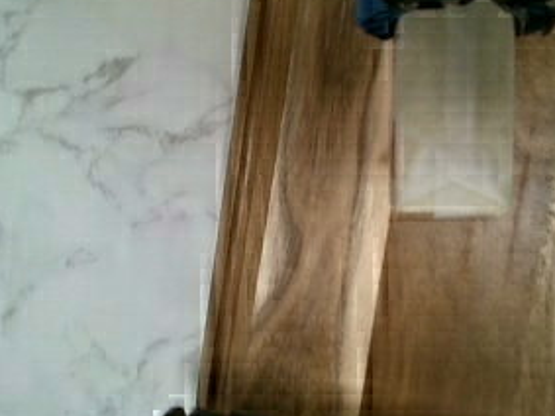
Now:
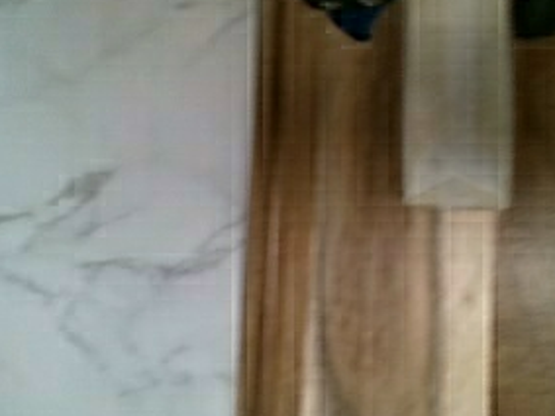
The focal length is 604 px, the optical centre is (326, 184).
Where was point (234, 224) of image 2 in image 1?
[225, 104]
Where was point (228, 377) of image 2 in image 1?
[214, 215]
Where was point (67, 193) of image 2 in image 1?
[97, 73]
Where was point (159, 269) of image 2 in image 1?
[167, 135]
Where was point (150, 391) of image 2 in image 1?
[154, 224]
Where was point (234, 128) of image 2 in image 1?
[230, 32]
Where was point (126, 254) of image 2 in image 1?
[141, 122]
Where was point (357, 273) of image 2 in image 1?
[312, 140]
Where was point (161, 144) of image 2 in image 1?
[174, 40]
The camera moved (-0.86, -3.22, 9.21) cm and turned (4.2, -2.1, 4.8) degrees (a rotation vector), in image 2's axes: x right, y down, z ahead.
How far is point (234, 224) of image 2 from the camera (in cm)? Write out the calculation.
Match in image 1: (225, 104)
Lens distortion: small
Corrected for the turn = (225, 104) rotated by (-4.2, 2.1, -4.8) degrees = (244, 157)
Disparity in y = 157 − 224 = -67 px
Pixels from centre = 157 − 184 = -27 px
Depth = (focal length × move down − pixels from centre × move ahead) / disparity = (604 × (-3.22) − (-27) × 9.21) / (-67) = (-1944.88 − (-248.67)) / (-67) = -1696.21 / (-67) = 25.3 cm
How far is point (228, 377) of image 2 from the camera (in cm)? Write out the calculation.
Match in image 1: (214, 215)
Lens distortion: small
Corrected for the turn = (214, 215) rotated by (-4.2, 2.1, -4.8) degrees = (241, 268)
Disparity in y = 268 − 377 = -109 px
Pixels from centre = 268 − 184 = 84 px
Depth = (focal length × move down − pixels from centre × move ahead) / disparity = (604 × (-3.22) − 84 × 9.21) / (-109) = (-1944.88 − 773.64) / (-109) = -2718.52 / (-109) = 24.9 cm
